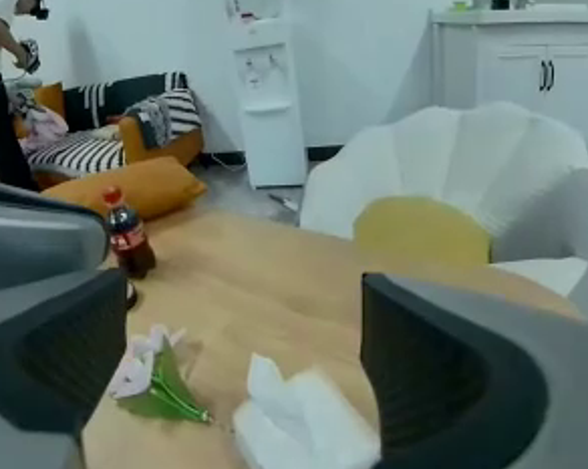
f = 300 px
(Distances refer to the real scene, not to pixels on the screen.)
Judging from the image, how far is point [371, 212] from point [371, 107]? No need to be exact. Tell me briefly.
approx 86 cm

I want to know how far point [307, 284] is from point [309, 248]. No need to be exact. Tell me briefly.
Just about 8 cm.

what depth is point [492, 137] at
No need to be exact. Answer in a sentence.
It's 89 cm away.

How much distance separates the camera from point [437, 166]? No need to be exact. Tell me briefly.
Maybe 100 cm.

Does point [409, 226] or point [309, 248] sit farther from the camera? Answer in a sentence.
It's point [409, 226].

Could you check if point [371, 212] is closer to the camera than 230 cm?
Yes.

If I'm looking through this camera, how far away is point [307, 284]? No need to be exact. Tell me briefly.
46 cm or so.

